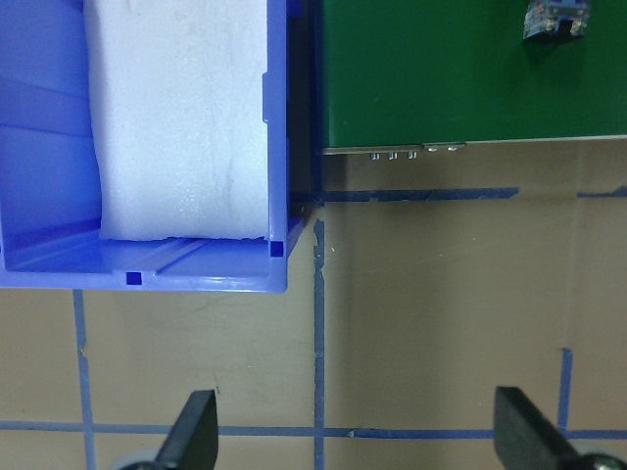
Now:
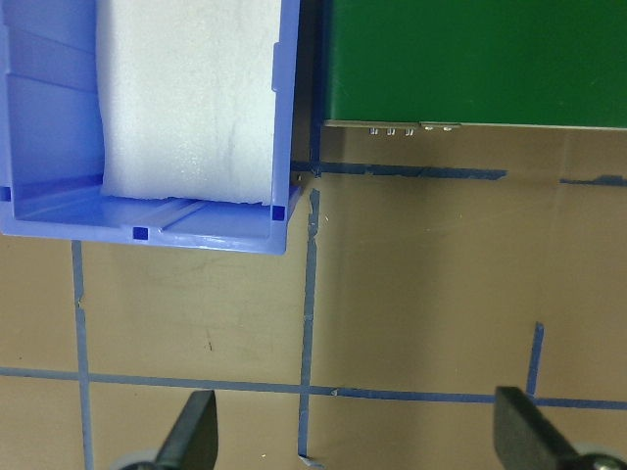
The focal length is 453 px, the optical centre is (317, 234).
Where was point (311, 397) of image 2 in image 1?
[326, 439]
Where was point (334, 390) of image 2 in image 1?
[350, 431]
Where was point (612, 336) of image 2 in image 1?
out of view
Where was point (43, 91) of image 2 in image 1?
[34, 138]
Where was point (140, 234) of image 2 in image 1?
[134, 279]
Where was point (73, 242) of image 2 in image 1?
[72, 289]
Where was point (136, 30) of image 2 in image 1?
[128, 71]
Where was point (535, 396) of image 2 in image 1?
[568, 428]
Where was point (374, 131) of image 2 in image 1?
[376, 156]
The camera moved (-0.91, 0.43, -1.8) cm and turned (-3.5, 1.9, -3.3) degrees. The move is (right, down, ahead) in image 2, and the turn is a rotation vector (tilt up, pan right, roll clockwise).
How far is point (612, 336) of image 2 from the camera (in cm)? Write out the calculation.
Match in image 1: out of view, so can't triangulate
Depth by eye ≈ 46.9 cm
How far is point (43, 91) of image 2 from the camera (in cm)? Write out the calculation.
Match in image 1: (34, 138)
Lens distortion: small
With the camera's turn undone = (34, 138) rotated by (3.5, -1.9, 3.3) degrees = (15, 89)
Disparity in x = 15 - 43 = -28 px
Pixels from centre = 15 - 317 = -302 px
Depth = (focal length × move right - pixels from centre × move ahead) / disparity = (453 × (-0.91) - (-302) × (-1.8)) / (-28) = (-412.23 - 543.6) / (-28) = -955.83 / (-28) = 34.1 cm
